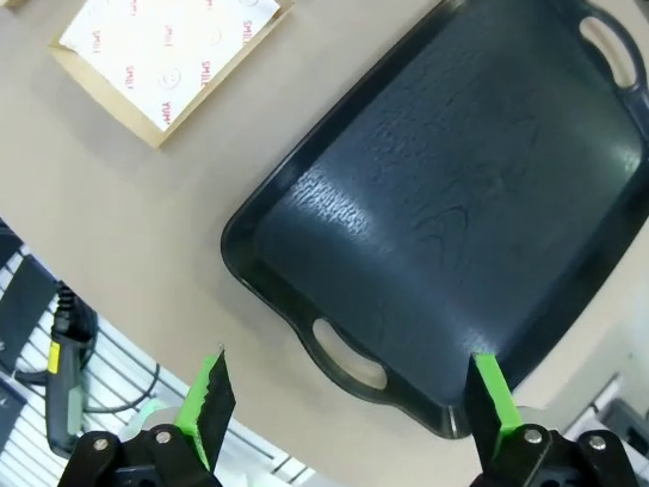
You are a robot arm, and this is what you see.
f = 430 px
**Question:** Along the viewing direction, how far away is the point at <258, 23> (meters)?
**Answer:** Approx. 0.301 meters

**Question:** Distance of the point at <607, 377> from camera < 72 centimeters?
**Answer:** Nope

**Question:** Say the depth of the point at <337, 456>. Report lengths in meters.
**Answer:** Approx. 0.376 meters

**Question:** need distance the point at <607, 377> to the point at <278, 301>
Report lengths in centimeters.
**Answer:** Approx. 161.6 centimeters

